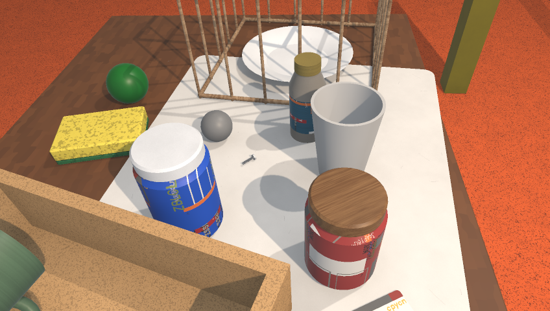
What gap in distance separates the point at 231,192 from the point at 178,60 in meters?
0.314

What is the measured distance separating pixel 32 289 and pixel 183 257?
161mm

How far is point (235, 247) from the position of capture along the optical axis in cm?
28.7

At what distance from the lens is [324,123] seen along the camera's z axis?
1.175 ft

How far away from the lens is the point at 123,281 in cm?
35.0

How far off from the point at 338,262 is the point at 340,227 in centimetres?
4.3

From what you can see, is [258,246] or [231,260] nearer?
[231,260]

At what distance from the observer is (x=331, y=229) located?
0.912 ft

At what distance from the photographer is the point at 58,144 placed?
0.460 metres

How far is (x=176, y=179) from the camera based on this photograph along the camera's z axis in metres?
0.310

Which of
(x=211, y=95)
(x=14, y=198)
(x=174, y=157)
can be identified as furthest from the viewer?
(x=211, y=95)

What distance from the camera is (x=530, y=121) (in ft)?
5.209

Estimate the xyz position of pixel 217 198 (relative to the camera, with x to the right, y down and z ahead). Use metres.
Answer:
(-0.056, 0.042, 0.369)

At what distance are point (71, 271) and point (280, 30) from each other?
0.487m

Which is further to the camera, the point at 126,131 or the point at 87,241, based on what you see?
the point at 126,131

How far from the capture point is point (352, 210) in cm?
28.0

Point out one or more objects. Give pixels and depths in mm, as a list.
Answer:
- ball [127, 83]: 517 mm
- cup [346, 137]: 359 mm
- jar [177, 177]: 310 mm
- sponge [98, 135]: 470 mm

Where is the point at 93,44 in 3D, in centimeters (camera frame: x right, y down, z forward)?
(-33.2, -20.3, 69.5)
